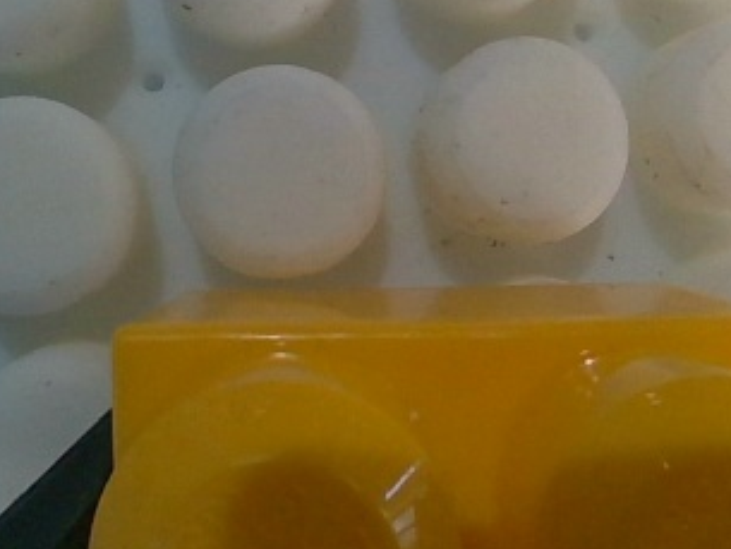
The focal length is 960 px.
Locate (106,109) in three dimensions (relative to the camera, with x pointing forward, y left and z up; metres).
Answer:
(0.126, 0.034, 0.022)

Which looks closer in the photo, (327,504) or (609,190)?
(327,504)

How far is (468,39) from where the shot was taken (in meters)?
0.128

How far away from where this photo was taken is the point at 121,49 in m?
0.125

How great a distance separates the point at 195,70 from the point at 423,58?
31 millimetres

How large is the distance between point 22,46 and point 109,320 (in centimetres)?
3.7

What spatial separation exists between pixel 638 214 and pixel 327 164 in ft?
0.143

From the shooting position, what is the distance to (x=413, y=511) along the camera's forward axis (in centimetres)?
6.5

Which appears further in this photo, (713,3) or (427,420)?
(713,3)

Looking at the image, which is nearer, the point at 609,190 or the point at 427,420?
the point at 427,420

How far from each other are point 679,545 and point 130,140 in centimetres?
8.9

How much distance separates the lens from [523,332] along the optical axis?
77 mm

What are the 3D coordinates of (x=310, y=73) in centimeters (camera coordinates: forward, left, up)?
(11.6, 0.7, 2.5)

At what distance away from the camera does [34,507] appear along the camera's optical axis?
0.260 ft

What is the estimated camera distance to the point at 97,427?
0.298 ft

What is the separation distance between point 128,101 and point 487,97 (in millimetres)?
48

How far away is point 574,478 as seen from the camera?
0.067m

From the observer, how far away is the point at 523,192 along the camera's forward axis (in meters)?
0.117

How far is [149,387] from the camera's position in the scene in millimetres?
77

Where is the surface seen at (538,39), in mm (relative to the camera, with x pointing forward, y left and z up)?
(119, -22, 29)

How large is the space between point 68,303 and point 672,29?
0.087 m
